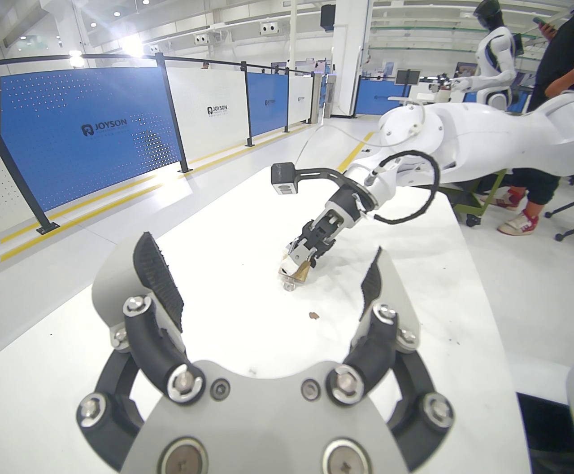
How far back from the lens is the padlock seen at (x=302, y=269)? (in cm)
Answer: 33.1 cm
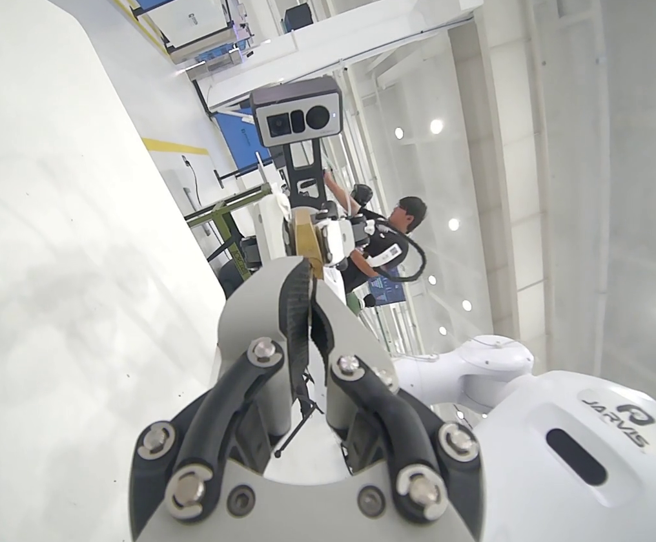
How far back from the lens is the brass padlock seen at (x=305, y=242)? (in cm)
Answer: 15.4 cm
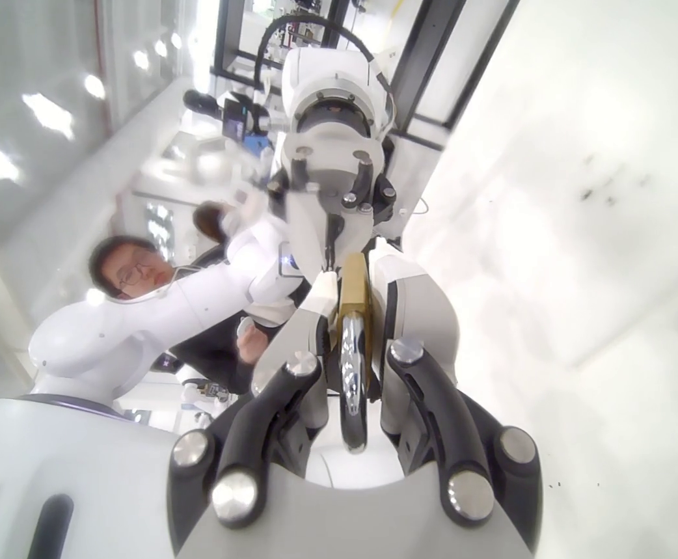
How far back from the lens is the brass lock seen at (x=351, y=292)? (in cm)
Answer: 10.4 cm
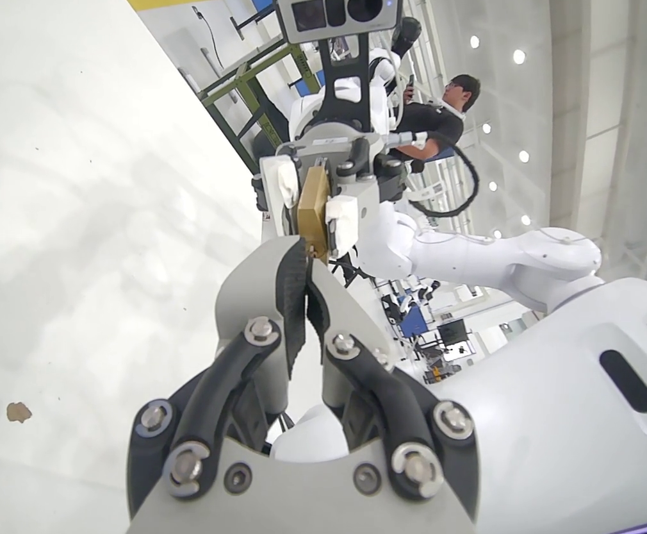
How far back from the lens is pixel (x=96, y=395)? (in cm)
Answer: 21.0 cm
